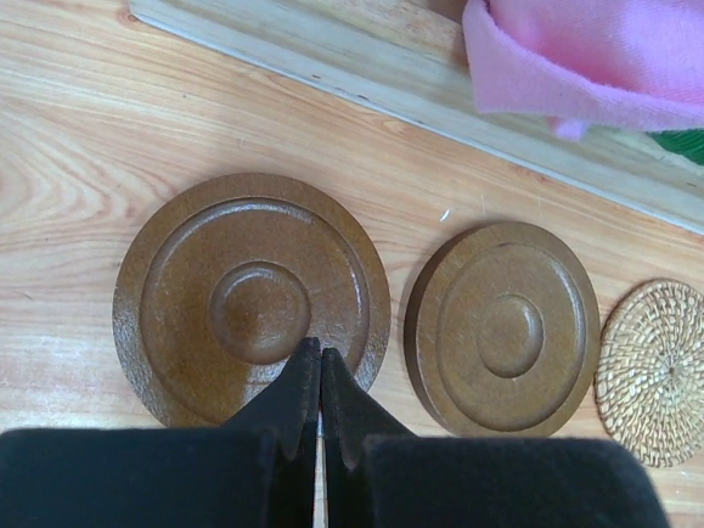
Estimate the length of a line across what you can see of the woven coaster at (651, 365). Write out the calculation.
Actual span ≈ 10.3 cm
Edge pixels: (649, 284), (649, 465)
Span in the image = 465 − 284 = 181 px
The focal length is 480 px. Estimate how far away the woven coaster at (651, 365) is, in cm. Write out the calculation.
Distance from the camera = focal length × actual span ÷ span in the image = 480 × 10.3 ÷ 181 = 27.3 cm
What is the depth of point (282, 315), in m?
0.19
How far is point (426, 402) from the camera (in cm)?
21.5
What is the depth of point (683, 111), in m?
0.09
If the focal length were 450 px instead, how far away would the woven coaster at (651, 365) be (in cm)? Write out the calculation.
Distance from the camera = focal length × actual span ÷ span in the image = 450 × 10.3 ÷ 181 = 25.6 cm
